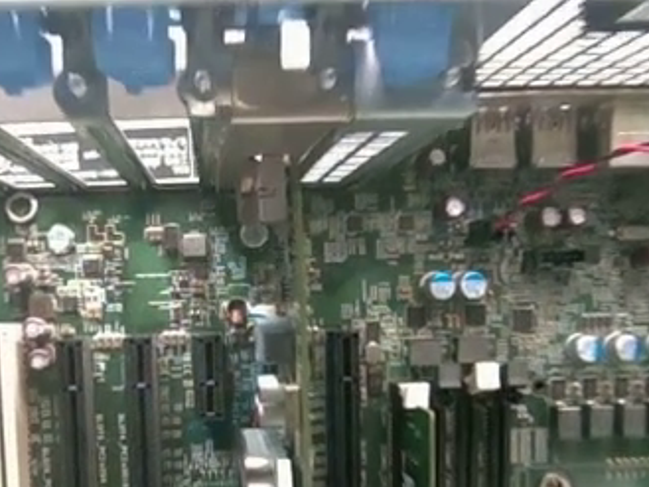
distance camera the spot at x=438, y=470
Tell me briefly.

I'd estimate 24.0 cm.

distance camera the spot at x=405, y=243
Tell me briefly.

I'd estimate 24.4 cm.

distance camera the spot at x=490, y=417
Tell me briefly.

I'd estimate 23.9 cm.

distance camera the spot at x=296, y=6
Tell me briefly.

I'd estimate 12.6 cm.

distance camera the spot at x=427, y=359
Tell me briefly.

I'd estimate 23.9 cm.

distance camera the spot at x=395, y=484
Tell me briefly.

I'd estimate 23.7 cm.

